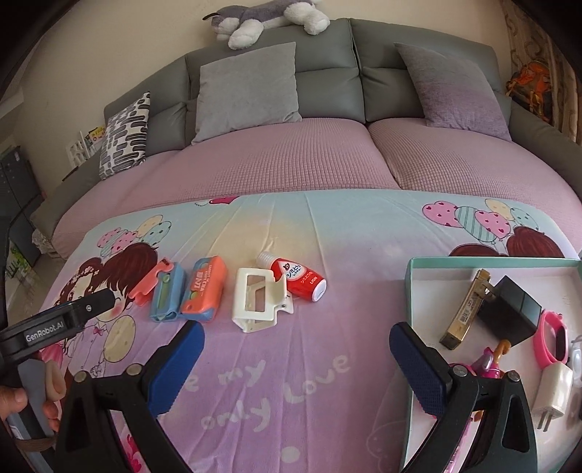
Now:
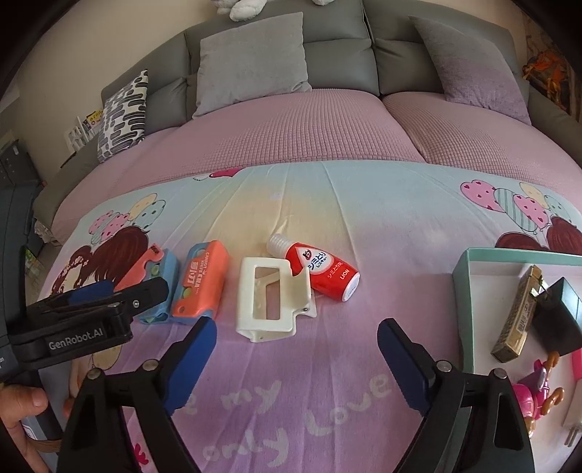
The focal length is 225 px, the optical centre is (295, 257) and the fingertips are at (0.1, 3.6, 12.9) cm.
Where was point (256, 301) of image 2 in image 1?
[247, 301]
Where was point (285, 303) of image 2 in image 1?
[269, 301]
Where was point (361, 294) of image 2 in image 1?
[328, 296]
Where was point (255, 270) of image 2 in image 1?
[247, 277]
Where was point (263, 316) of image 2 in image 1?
[253, 310]
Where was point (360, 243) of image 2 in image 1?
[329, 258]
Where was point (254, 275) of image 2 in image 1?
[246, 282]
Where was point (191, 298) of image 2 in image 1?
[197, 299]
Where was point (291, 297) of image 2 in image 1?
[273, 297]
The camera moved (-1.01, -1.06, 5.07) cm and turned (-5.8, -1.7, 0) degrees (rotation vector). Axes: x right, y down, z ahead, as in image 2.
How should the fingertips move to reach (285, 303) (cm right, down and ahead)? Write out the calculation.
Same point in image 1: (269, 301)
Lens distortion: small
With the camera's turn undone = (269, 301) rotated by (5.8, 1.7, 0) degrees = (276, 278)
Parallax in y = 278 - 303 = -25 px
Pixels from centre = 278 - 257 = 21 px
Depth = (focal length * move down - pixels from centre * move ahead) / parallax = (225 * (-1.06) - 21 * 5.07) / (-25) = (-238.5 - 106.47) / (-25) = -344.97 / (-25) = 13.8 cm
Right of the camera = (x - centre x) * depth / focal length = (285 - 295) * 13.8 / 225 = -0.6 cm
Down from the camera = (y - centre y) * depth / focal length = (303 - 257) * 13.8 / 225 = 2.8 cm
Offset = (right, down, depth) - fingertips = (-0.6, 2.8, 13.8) - (0.1, 3.6, 12.9) = (-0.7, -0.8, 0.9) cm
Would the fingertips close on that exact spot? maybe
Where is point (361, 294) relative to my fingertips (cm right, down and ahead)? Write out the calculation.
Same point in image 1: (328, 296)
Lens distortion: small
With the camera's turn undone = (328, 296) rotated by (5.8, 1.7, 0) degrees = (334, 273)
Parallax in x = 334 - 361 = -27 px
Pixels from centre = 334 - 295 = 39 px
Depth = (focal length * move right - pixels from centre * move ahead) / parallax = (225 * (-1.01) - 39 * 5.07) / (-27) = (-227.25 - 197.73) / (-27) = -424.98 / (-27) = 15.7 cm
Right of the camera ~ 4.8 cm
Down from the camera ~ 2.7 cm
Offset = (right, down, depth) - fingertips = (4.8, 2.7, 15.7) - (0.1, 3.6, 12.9) = (4.7, -0.9, 2.8) cm
Would the fingertips close on that exact spot? no
